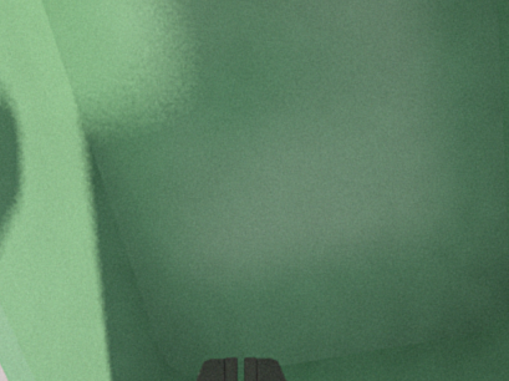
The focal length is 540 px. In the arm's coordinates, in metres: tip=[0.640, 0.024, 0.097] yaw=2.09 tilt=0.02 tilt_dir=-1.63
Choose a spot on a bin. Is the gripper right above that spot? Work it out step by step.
Bin: at (275, 155)
Spot straight below the gripper: (242, 208)
Gap right in the picture ≈ 0.008 m
Gap up in the picture ≈ 0.015 m
Picture right, in the arm's axes = (cos(yaw), sin(yaw)) = (cos(2.09), sin(2.09)) = (-0.496, 0.868)
Picture up, in the arm's axes = (-sin(yaw), cos(yaw)) = (-0.868, -0.496)
Move = gap right × picture right + gap up × picture up = 0.008 × (-0.496, 0.868) + 0.015 × (-0.868, -0.496) = (-0.017, 0.000) m
Target = tip + move = (0.640, 0.024) + (-0.017, 0.000) = (0.623, 0.024) m
Distance to move = √((-0.017)² + 0.000²) = 0.017 m
Lined up (within 0.02 m)? 0.017 < 0.02, so yes
